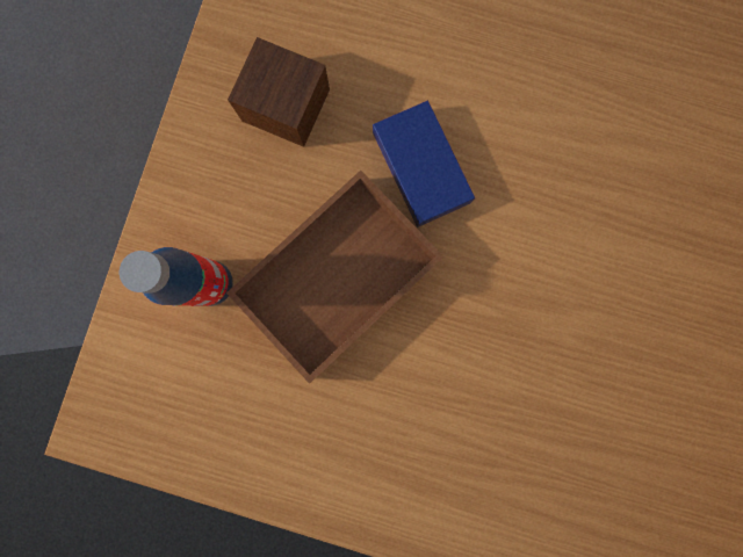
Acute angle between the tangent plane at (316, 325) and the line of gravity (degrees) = 90
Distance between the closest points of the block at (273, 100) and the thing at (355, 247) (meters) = 0.067
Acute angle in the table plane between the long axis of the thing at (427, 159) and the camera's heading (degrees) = 27
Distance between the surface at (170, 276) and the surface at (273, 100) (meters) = 0.196
